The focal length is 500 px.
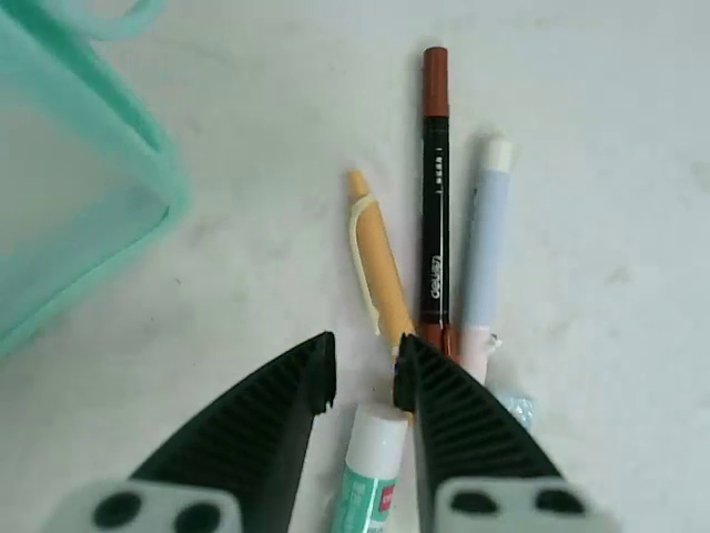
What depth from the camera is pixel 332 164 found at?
19.5cm

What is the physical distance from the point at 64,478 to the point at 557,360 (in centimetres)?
20.0

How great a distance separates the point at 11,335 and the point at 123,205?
2.45 inches

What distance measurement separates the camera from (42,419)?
0.610 ft

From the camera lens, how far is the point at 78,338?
186mm

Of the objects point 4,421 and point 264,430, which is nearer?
point 264,430

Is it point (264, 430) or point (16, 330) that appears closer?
point (264, 430)

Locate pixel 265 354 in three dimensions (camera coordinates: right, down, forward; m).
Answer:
(-0.039, 0.034, 0.195)

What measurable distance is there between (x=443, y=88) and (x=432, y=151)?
0.02 meters

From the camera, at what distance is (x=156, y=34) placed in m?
0.18

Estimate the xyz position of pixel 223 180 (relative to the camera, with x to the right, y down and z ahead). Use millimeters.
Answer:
(-54, -33, 190)

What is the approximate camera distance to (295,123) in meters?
0.19

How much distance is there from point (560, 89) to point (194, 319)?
0.17 meters

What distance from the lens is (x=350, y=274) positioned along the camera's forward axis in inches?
7.79

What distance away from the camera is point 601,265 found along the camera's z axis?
21.2 centimetres

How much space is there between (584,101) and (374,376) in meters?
0.14

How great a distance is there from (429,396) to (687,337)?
6.59 inches

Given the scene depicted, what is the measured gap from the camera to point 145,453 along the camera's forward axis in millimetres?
192

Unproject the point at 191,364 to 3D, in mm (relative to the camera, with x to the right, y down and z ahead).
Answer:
(-67, 37, 192)

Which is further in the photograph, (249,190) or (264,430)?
(249,190)

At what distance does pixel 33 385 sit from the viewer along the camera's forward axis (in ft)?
0.61
